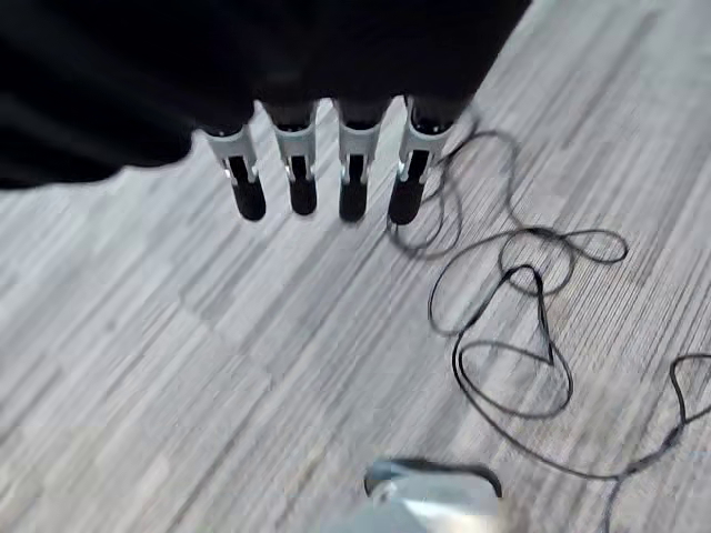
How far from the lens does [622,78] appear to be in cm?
70.8

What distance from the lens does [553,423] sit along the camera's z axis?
20.01 inches

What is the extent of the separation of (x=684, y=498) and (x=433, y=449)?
0.316 meters

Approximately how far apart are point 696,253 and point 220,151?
723mm

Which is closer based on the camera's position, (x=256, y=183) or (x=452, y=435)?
(x=256, y=183)

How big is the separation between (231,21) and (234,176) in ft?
0.311

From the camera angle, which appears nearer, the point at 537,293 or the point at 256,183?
the point at 256,183

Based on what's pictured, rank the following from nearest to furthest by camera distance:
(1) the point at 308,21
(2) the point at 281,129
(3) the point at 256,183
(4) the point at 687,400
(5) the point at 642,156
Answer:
1. (1) the point at 308,21
2. (2) the point at 281,129
3. (3) the point at 256,183
4. (4) the point at 687,400
5. (5) the point at 642,156

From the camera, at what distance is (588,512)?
0.460m

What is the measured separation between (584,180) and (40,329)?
1.163 m

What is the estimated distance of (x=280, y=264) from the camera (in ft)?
2.337

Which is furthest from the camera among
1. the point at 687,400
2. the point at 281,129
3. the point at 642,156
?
the point at 642,156

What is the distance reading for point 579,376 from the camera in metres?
0.523

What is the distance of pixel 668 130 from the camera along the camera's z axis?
64.1 centimetres

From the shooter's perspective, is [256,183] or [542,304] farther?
[542,304]

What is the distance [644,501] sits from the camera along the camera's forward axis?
448 mm

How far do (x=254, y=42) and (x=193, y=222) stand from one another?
81.2cm

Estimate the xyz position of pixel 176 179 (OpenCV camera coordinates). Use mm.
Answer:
(-424, -265, 863)

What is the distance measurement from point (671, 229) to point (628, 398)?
29.6 cm

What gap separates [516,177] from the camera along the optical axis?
676mm

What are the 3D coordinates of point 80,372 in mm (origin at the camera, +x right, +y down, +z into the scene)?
(-542, 175, 708)

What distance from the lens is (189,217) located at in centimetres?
80.9

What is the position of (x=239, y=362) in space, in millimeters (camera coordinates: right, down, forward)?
(-202, 142, 648)
